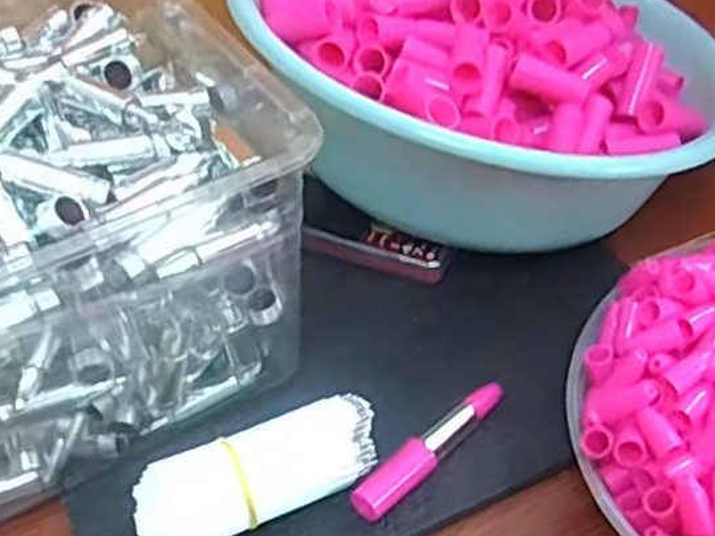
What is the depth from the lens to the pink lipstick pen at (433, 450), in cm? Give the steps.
Opposite edges: (357, 513), (499, 384)
True size across the line of sight ~ 9.5 cm
Apparent size = sqrt((499 - 357)**2 + (513 - 384)**2) = 192 px
Focal length ~ 860 px
Depth = focal length * true size / apparent size = 860 * 9.5 / 192 = 42.6 cm
